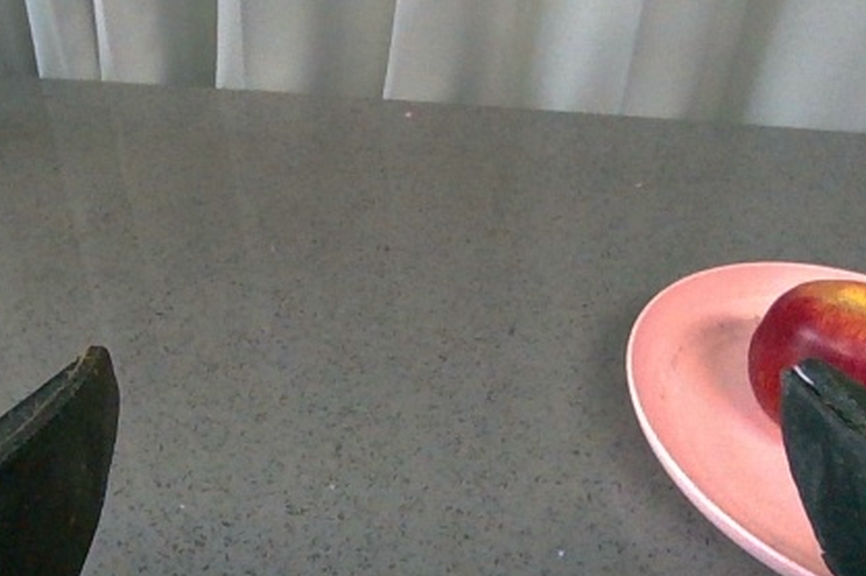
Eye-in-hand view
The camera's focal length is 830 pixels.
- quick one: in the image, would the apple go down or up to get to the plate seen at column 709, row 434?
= down
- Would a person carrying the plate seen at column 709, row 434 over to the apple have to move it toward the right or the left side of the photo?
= right
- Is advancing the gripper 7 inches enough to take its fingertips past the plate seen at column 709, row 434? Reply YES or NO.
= NO
